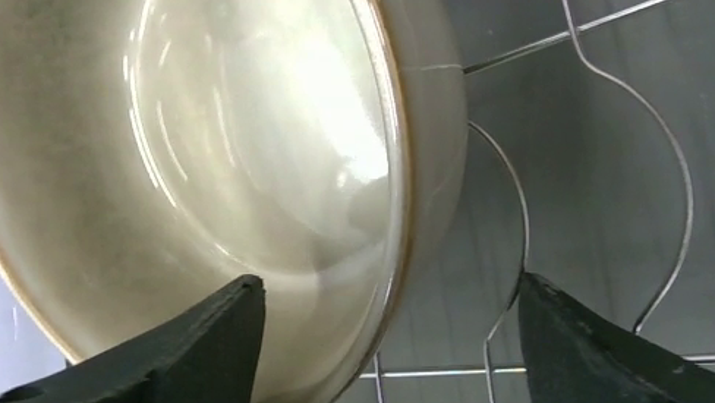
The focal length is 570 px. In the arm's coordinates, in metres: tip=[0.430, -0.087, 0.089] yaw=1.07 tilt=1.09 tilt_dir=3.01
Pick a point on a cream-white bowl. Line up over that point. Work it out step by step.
Cream-white bowl: pixel (202, 126)
Where the gripper would land: (498, 285)
Offset right in the picture ≈ -0.063 m
Offset up in the picture ≈ 0.051 m
Picture right, in the arm's axes = (cos(yaw), sin(yaw)) = (cos(1.07), sin(1.07)) = (0.480, 0.877)
Picture up, in the arm's axes = (-sin(yaw), cos(yaw)) = (-0.877, 0.480)
Move = offset right × picture right + offset up × picture up = -0.063 × (0.480, 0.877) + 0.051 × (-0.877, 0.480) = (-0.075, -0.031) m
New position = tip + move = (0.430, -0.087) + (-0.075, -0.031) = (0.355, -0.118) m
Distance to move = √((-0.075)² + (-0.031)²) = 0.081 m
Lined up before moving (within 0.02 m)? 0.081 ≥ 0.02, so no
